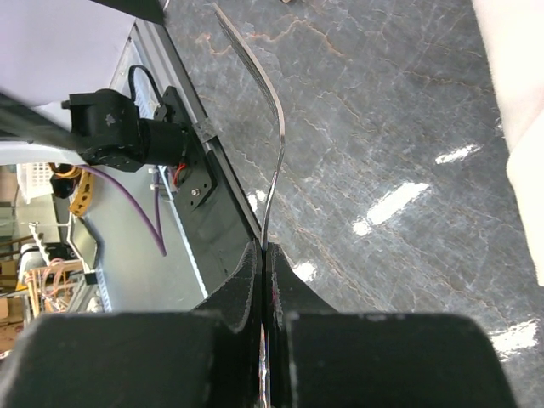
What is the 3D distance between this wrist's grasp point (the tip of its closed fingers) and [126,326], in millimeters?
116

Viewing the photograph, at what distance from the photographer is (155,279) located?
565 millimetres

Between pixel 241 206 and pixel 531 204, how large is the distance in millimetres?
291

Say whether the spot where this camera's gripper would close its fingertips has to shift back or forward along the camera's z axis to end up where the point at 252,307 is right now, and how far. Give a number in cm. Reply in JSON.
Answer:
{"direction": "back", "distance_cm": 6.7}

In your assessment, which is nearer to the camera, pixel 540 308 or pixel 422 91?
pixel 540 308

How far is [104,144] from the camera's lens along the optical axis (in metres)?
0.37

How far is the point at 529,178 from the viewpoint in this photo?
187 millimetres

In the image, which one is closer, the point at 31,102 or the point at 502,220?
the point at 502,220

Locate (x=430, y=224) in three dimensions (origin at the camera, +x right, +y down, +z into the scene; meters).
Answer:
(0.121, 0.015, 0.250)

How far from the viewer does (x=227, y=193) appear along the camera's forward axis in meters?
0.42

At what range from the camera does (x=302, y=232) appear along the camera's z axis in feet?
1.11

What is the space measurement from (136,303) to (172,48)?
17.82 inches

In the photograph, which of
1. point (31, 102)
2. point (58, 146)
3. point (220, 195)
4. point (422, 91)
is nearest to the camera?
point (422, 91)

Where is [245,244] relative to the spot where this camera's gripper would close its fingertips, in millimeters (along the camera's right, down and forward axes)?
(-28, 27, 250)

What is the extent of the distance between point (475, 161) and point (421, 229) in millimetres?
61

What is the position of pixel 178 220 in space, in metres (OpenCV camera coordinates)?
(-0.139, 0.024, 0.506)

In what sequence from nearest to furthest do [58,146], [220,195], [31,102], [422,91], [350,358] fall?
[350,358] → [422,91] → [58,146] → [220,195] → [31,102]

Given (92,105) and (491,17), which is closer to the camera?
(491,17)

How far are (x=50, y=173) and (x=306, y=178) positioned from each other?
0.80 m

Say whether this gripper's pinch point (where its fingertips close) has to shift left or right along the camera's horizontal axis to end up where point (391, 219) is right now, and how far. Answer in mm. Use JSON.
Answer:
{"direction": "right", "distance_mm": 101}

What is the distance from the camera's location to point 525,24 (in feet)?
0.62

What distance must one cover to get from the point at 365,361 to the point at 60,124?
0.41m

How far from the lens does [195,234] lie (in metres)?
0.47

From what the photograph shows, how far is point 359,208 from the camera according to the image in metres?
0.29

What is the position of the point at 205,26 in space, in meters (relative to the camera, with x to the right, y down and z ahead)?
(-0.091, -0.248, 0.460)

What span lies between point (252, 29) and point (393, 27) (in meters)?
0.18

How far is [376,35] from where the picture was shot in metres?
0.28
